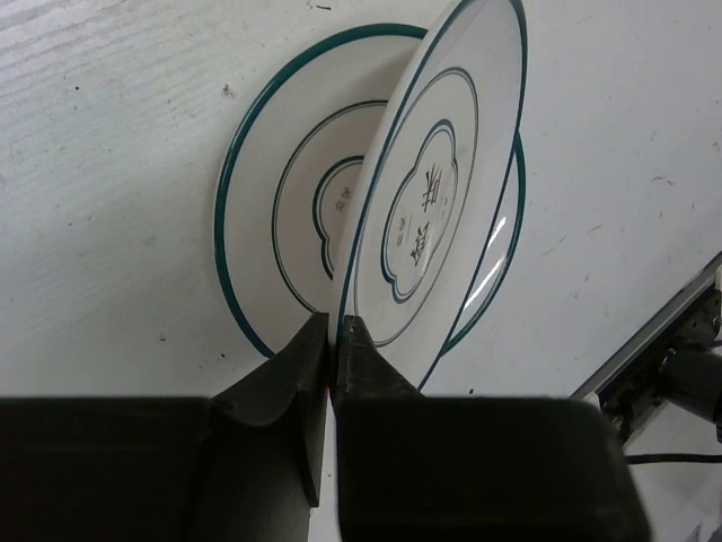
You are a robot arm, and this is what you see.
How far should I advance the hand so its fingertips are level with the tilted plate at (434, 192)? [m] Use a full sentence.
The approach-axis offset between the TCP and the tilted plate at (434, 192) is 0.059 m.
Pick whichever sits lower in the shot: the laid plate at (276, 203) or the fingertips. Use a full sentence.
In the shot, the fingertips appear lower than the laid plate at (276, 203).
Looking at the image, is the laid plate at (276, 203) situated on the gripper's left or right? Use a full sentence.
With respect to the fingers, the laid plate at (276, 203) is located on the left.
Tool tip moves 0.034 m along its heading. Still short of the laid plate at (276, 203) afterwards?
yes
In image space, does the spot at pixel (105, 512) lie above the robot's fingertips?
No.
